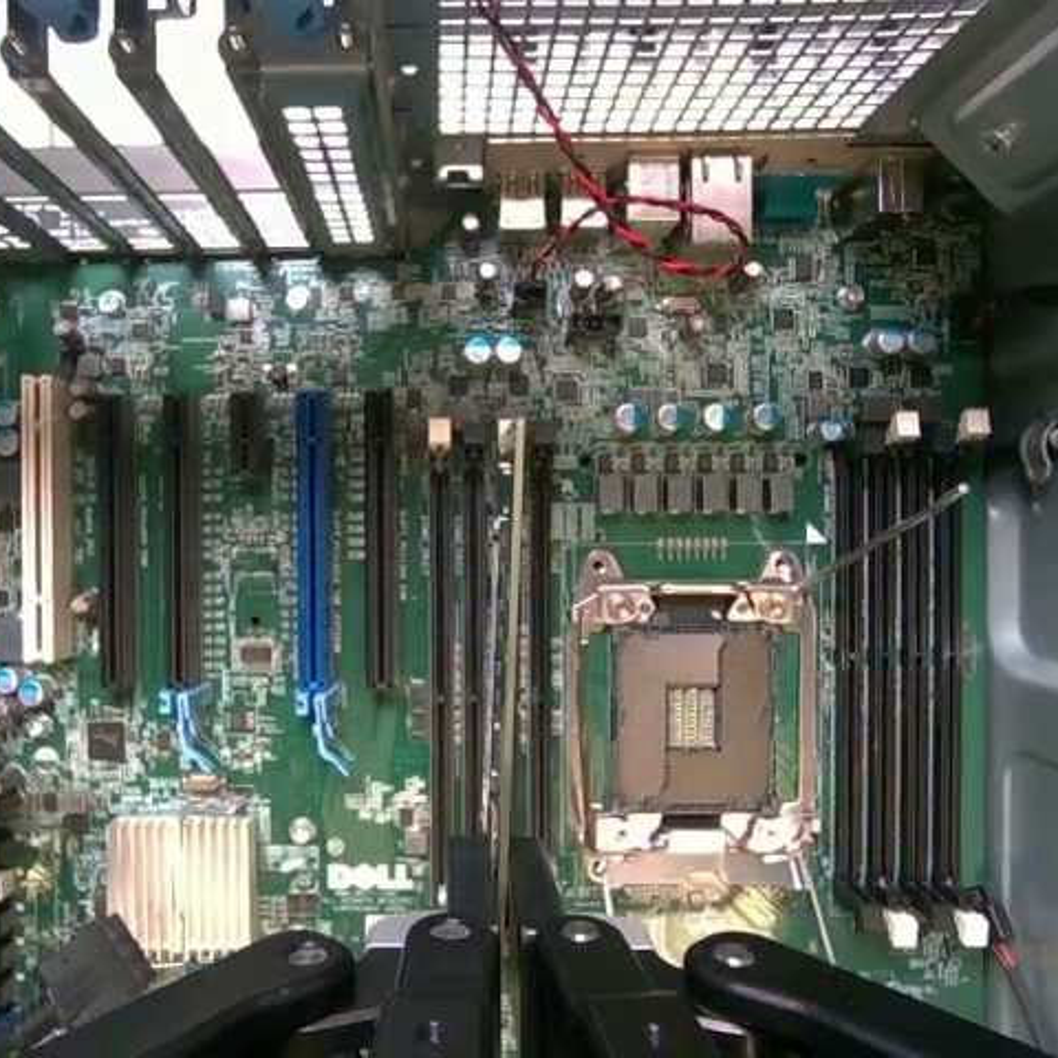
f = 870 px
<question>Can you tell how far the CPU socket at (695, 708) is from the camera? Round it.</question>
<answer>27 centimeters.</answer>
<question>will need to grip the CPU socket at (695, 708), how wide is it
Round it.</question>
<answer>8 centimeters.</answer>
